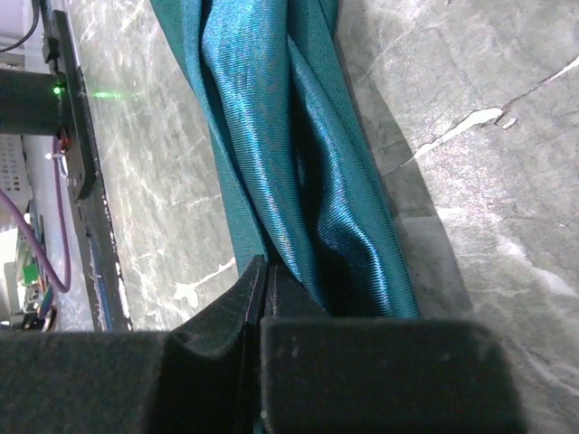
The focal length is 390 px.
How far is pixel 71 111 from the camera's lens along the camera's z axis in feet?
1.253

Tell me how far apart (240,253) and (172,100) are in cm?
11.6

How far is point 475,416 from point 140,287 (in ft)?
0.990

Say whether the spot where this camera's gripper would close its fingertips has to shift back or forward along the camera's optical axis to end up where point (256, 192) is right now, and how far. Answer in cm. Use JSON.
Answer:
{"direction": "back", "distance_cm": 2.8}

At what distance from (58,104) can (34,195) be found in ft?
1.271

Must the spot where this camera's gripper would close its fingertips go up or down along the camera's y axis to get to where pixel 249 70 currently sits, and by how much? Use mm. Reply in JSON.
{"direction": "up", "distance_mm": 61}

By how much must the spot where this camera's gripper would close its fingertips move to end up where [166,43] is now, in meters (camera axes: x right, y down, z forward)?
(-0.065, -0.119, 0.077)

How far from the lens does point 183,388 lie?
4.0cm

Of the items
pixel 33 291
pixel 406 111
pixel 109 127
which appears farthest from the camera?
pixel 33 291

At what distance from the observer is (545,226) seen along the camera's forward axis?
0.283 ft

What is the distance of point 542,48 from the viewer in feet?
0.274

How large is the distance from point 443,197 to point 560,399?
0.052m

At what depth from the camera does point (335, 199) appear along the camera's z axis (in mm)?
110

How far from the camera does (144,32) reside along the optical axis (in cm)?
25.2

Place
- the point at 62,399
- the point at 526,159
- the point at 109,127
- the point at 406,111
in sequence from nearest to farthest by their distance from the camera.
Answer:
1. the point at 62,399
2. the point at 526,159
3. the point at 406,111
4. the point at 109,127

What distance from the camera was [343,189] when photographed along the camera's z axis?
4.30 inches

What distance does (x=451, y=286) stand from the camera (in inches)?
4.10

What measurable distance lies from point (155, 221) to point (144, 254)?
1.38 inches

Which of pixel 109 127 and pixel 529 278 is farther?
pixel 109 127

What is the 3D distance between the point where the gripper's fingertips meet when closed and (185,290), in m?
0.107

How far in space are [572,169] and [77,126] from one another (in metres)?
0.401

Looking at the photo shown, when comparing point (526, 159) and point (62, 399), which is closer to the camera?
point (62, 399)

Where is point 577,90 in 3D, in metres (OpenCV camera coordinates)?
(0.059, -0.026, 0.079)

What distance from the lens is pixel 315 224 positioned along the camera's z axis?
0.392 feet

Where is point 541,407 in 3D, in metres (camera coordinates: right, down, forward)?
(0.058, 0.044, 0.090)

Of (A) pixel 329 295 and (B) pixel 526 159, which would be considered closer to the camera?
(B) pixel 526 159

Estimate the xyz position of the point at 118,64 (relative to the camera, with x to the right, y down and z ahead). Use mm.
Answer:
(-130, -116, 295)
